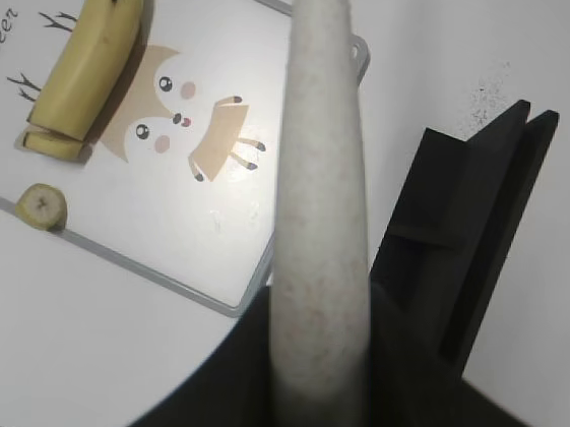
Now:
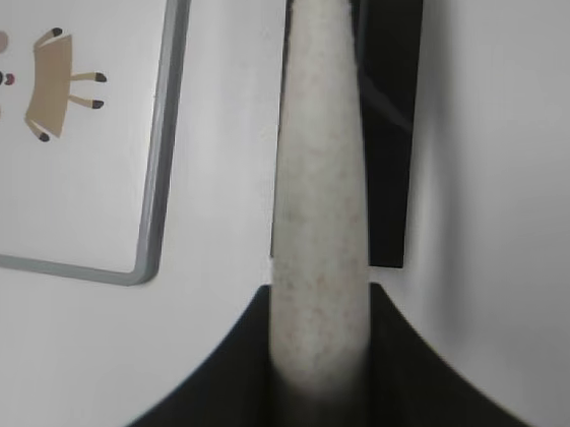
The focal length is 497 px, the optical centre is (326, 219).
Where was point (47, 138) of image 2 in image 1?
[201, 179]
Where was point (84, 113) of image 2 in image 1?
[239, 170]
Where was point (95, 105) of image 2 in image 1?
[249, 166]
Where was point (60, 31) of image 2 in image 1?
[240, 99]
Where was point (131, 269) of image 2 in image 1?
[236, 305]
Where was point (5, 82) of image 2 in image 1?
[181, 124]
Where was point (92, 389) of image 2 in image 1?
[167, 392]
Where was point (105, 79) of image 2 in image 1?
[264, 149]
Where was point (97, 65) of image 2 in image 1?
[261, 136]
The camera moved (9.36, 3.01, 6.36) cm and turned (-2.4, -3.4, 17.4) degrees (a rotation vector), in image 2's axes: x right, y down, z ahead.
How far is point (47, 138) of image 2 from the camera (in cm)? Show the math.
In image 1: (201, 179)
Lens distortion: small
Corrected for the turn = (201, 179) rotated by (2.4, 3.4, -17.4) degrees = (222, 193)
Parallax in x = 222 − 47 = 175 px
Pixels from centre = 222 − 326 = -104 px
Depth = (focal length × move right − pixels from centre × move ahead) ÷ parallax = (497 × 9.36 − (-104) × 6.36) ÷ 175 = (4651.92 − (-661.44)) ÷ 175 = 5313.36 ÷ 175 = 30.4 cm
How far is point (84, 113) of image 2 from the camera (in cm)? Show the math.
In image 1: (239, 170)
Lens distortion: small
Corrected for the turn = (239, 170) rotated by (2.4, 3.4, -17.4) degrees = (255, 173)
Parallax in x = 255 − 84 = 171 px
Pixels from centre = 255 − 326 = -71 px
Depth = (focal length × move right − pixels from centre × move ahead) ÷ parallax = (497 × 9.36 − (-71) × 6.36) ÷ 171 = (4651.92 − (-451.56)) ÷ 171 = 5103.48 ÷ 171 = 29.8 cm
